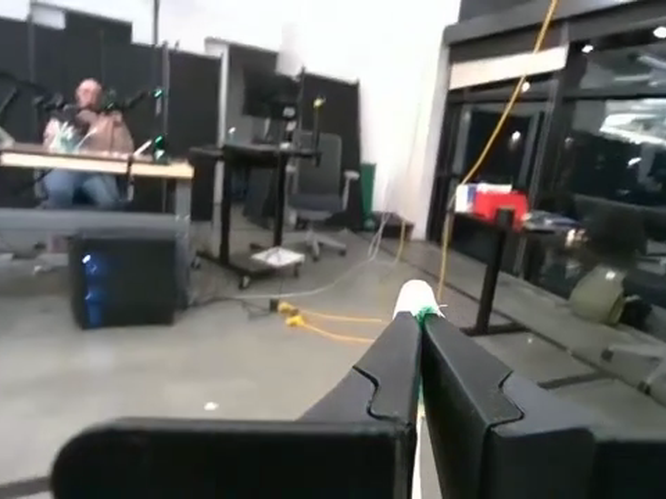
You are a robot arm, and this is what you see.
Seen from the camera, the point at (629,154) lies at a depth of 3.12 meters.
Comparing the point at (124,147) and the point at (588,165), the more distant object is the point at (588,165).
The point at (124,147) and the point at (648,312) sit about 3.58 meters from each other.
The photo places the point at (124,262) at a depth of 2.33 meters.
